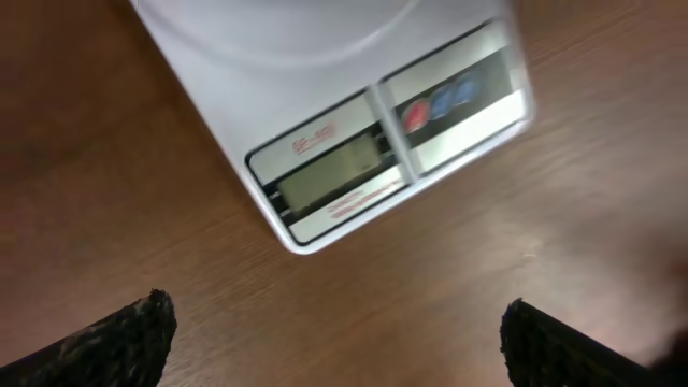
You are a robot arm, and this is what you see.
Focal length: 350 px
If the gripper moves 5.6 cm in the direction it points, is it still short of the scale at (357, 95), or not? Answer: yes
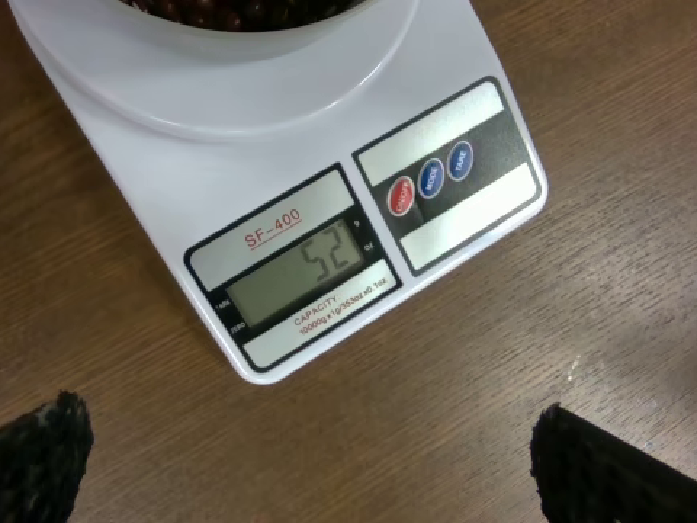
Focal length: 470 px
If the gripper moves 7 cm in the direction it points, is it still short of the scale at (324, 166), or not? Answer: yes
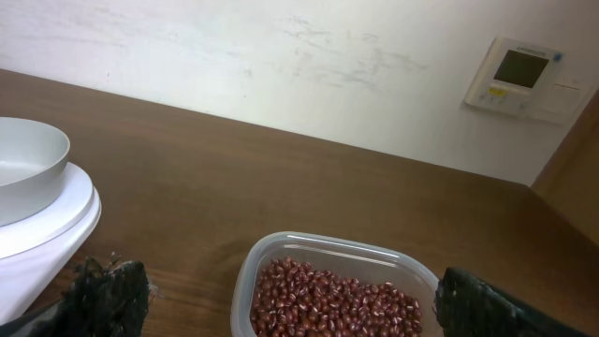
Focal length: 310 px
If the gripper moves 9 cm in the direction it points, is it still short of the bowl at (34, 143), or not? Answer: yes
